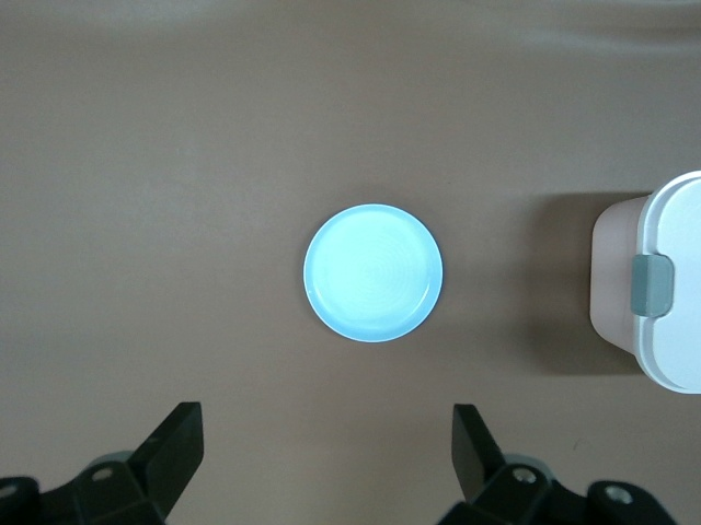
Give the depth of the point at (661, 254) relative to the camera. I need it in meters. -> 0.437 m
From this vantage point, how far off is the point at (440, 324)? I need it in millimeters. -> 595 mm
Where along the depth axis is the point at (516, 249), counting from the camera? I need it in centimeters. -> 59.0 cm
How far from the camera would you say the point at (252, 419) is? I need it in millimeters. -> 600 mm
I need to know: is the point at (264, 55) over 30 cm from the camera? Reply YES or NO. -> YES
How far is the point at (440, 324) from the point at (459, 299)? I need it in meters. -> 0.044 m
